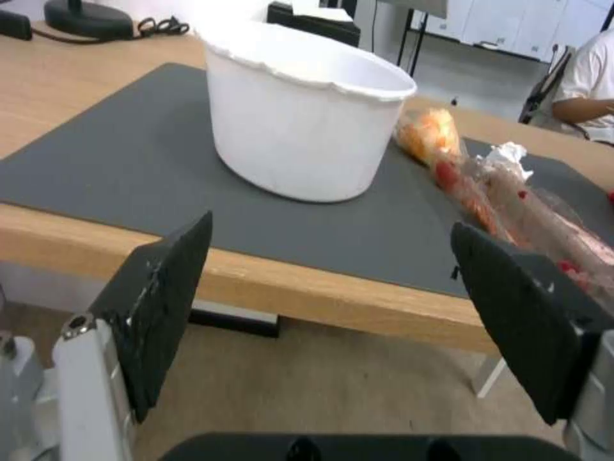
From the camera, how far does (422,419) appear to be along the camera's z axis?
1.129 meters

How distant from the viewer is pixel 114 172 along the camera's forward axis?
284mm

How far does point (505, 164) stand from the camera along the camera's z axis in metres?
0.439

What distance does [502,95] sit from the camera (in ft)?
9.441

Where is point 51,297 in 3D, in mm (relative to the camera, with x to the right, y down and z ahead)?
(-913, 175, 1101)

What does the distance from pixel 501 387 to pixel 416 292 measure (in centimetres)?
135.0

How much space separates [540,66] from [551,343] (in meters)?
3.541

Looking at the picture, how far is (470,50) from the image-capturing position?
8.942ft

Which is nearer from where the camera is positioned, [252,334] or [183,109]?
[183,109]

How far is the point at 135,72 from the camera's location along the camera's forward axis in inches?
19.21

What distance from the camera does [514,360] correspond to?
9.3 centimetres

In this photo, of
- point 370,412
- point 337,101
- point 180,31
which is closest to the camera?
point 337,101

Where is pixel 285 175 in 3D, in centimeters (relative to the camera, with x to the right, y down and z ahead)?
(-2.0, -4.0, 29.3)

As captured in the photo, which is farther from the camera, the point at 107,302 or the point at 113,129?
the point at 113,129

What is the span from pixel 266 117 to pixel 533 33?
3.211 metres

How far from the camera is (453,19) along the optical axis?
8.174ft

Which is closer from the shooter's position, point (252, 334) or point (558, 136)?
point (558, 136)

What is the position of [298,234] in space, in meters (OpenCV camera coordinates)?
(-0.007, 0.002, 0.277)

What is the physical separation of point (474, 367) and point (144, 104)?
1.440 meters

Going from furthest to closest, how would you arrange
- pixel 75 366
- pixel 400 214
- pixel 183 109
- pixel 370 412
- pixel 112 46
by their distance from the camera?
pixel 370 412
pixel 112 46
pixel 183 109
pixel 400 214
pixel 75 366

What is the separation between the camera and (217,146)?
0.324 metres

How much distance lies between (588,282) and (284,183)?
270 millimetres

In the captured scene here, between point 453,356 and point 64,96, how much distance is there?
1458 mm
